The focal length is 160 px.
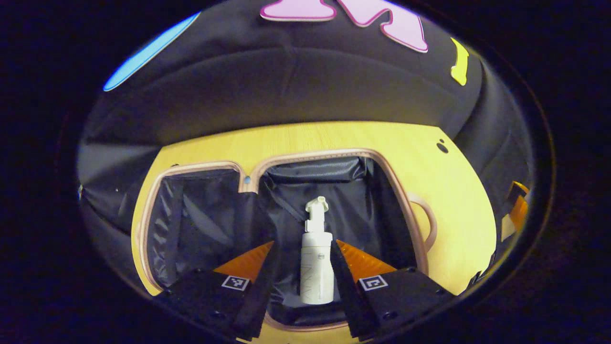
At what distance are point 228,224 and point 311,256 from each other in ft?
0.44

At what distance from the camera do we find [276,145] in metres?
0.39

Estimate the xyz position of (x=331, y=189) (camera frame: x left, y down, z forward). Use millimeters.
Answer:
(-42, 31, 291)

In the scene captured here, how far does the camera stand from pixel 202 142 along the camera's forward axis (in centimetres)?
38.9

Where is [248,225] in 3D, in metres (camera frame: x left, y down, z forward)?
(0.081, 0.077, 0.188)

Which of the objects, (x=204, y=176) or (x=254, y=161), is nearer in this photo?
(x=204, y=176)

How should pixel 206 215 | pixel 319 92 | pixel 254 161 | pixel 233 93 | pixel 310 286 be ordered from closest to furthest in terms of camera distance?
pixel 310 286 → pixel 206 215 → pixel 233 93 → pixel 319 92 → pixel 254 161

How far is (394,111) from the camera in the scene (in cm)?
38.7

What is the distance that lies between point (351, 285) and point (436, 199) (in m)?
0.39

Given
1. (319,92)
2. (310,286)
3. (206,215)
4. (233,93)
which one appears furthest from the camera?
(319,92)

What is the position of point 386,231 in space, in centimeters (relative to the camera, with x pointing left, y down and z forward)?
(-13.2, 10.8, 22.2)

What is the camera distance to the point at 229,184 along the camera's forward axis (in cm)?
24.8

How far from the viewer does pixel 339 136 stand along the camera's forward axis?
413 millimetres

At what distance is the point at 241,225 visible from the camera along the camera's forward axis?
0.19m

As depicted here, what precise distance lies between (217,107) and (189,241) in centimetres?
32.1

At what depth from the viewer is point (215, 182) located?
0.25 meters

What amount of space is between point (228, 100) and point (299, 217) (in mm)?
311

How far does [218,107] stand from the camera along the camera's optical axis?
280 millimetres

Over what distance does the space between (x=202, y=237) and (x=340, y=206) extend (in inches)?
9.89

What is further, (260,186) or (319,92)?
(319,92)

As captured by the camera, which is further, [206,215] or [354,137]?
[354,137]

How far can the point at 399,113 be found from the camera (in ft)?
1.31

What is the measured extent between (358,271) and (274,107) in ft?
1.24
